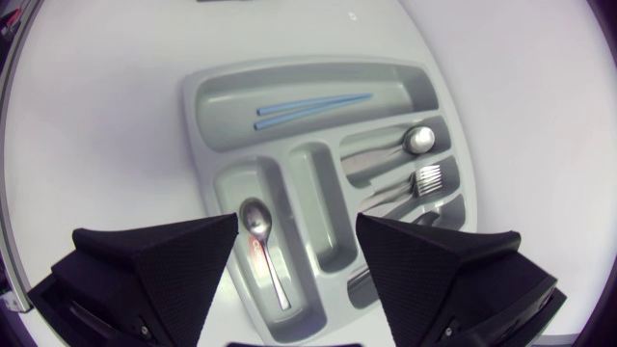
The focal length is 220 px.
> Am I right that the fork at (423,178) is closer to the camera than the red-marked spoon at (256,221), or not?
no
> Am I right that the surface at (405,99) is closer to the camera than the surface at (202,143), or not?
no
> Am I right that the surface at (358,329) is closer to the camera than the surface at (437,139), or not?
yes
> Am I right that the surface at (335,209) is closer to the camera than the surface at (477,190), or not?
yes
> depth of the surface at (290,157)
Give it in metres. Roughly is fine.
0.22 meters
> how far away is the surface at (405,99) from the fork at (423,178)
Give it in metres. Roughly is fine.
0.14 meters
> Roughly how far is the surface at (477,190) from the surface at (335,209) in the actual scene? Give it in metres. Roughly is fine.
0.51 meters
